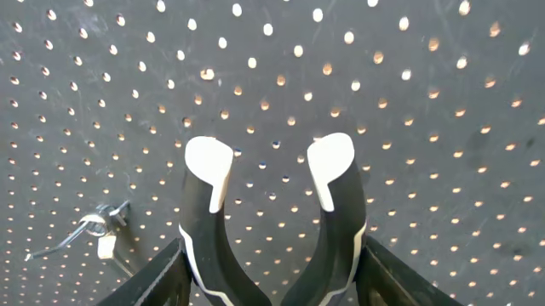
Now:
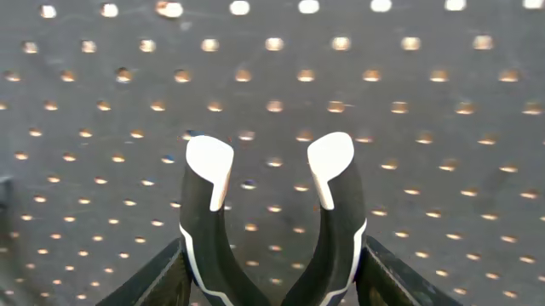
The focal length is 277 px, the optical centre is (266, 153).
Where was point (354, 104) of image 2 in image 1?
[348, 107]
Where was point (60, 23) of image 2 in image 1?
[143, 99]
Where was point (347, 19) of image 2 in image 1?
[328, 53]
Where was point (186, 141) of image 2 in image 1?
[236, 156]
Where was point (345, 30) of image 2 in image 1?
[328, 60]
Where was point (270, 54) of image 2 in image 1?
[280, 88]
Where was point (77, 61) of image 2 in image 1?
[157, 119]
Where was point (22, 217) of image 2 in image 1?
[139, 226]
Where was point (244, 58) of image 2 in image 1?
[263, 94]
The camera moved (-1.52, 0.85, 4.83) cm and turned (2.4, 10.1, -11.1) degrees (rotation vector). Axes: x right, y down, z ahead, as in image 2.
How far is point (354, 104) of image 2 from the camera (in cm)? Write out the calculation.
Match in image 1: (348, 107)
Lens distortion: small
Corrected for the turn = (348, 107) rotated by (-2.4, -10.1, 11.1) degrees = (303, 132)
Disparity in x = 303 - 354 = -51 px
Pixels from centre = 303 - 266 = 37 px
Depth = (focal length · move right - pixels from centre · move ahead) / disparity = (277 · (-1.52) - 37 · 4.83) / (-51) = (-421.04 - 178.71) / (-51) = -599.75 / (-51) = 11.8 cm
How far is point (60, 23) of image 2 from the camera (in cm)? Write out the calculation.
Match in image 1: (143, 99)
Lens distortion: small
Corrected for the turn = (143, 99) rotated by (-2.4, -10.1, 11.1) degrees = (94, 77)
Disparity in y = 77 - 23 = 54 px
Pixels from centre = 77 - 153 = -76 px
Depth = (focal length · move down - pixels from centre · move ahead) / disparity = (277 · 0.85 - (-76) · 4.83) / 54 = (235.45 - (-367.08)) / 54 = 602.53 / 54 = 11.2 cm
